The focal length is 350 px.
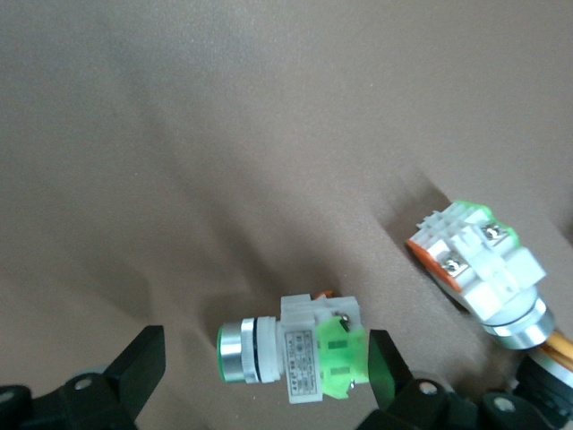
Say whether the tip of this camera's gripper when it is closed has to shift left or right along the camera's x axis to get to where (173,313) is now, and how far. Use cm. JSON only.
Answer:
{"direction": "left", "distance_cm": 4.5}

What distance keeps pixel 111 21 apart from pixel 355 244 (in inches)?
5.57

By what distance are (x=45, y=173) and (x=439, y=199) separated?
17.7 centimetres

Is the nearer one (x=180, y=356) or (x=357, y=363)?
(x=357, y=363)

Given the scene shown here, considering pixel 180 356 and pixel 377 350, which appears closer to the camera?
pixel 377 350

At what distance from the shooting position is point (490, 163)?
0.512ft

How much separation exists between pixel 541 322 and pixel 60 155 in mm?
214

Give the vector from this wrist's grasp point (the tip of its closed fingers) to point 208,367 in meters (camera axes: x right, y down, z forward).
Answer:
(-0.030, 0.011, 0.005)

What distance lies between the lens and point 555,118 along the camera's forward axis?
0.503 ft

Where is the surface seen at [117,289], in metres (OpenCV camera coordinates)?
(-0.080, 0.033, 0.162)

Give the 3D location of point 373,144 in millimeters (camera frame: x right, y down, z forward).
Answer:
(37, -33, 154)

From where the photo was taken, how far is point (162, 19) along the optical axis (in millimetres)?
143

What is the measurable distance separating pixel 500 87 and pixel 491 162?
0.107ft

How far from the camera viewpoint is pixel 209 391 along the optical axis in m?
0.172

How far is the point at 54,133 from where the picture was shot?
0.490 feet

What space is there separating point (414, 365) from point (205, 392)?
10.5cm

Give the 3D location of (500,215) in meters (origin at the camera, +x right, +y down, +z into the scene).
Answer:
(0.098, -0.002, 0.160)

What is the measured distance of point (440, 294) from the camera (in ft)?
0.544

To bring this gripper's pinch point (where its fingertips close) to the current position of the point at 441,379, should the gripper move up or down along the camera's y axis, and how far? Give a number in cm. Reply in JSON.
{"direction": "down", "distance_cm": 1.9}

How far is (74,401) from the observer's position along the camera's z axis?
96 mm

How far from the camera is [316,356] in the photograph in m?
0.131

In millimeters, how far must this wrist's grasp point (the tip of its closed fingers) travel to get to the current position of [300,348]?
37

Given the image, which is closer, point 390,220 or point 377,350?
point 377,350

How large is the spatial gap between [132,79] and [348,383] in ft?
0.499

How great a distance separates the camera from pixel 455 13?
14.5 cm
